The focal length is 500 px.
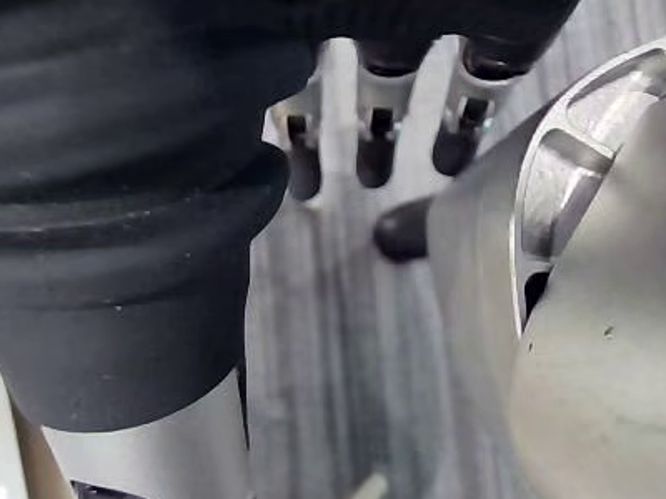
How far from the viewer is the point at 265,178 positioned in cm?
6.9

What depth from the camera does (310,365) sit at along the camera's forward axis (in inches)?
24.65

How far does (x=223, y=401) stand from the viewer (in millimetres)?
82

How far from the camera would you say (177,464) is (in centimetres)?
8.0

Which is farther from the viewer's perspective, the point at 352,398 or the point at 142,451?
the point at 352,398

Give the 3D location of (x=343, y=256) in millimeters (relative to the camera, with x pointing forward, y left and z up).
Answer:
(610, -13, -9)

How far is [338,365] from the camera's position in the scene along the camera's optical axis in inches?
24.16

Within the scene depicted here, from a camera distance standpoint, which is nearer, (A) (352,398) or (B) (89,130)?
(B) (89,130)

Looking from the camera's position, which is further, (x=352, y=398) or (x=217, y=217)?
(x=352, y=398)

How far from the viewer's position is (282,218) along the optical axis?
2.086 feet

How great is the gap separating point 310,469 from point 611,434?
2.009ft

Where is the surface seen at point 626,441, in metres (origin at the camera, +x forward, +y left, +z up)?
(0.066, -0.039, -0.026)

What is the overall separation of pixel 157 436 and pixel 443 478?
570 mm

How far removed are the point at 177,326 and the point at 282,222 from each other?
56.9 centimetres

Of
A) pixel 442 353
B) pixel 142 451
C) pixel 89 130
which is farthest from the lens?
pixel 442 353

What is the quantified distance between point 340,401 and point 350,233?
0.667ft

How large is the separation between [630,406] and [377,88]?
12.3 cm

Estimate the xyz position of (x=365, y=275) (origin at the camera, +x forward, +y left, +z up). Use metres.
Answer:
(0.601, -0.039, -0.031)

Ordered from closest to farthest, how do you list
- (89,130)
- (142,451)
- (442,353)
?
(89,130) → (142,451) → (442,353)

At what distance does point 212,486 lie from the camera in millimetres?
88

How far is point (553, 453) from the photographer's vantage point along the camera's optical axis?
79mm

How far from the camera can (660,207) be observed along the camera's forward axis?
75 millimetres
